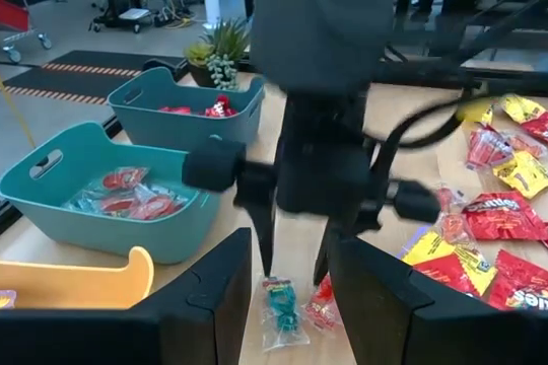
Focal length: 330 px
Which sideways move, left or right, gets the gripper away from the darker teal bin at pixel (172, 234)?
A) left
B) right
Answer: B
left or right: which way must the yellow packet at pixel (523, 172) be moved to line up with the gripper?
A) right
B) left
Answer: B
What lateral direction should the gripper take to retreat from the red candy packet at pixel (502, 218)?
A) right
B) left
Answer: B
Which direction in the image, down or up, should the yellow packet at pixel (523, 172) be moved toward the darker teal bin at pixel (172, 234)?
A) down
B) up
Answer: A
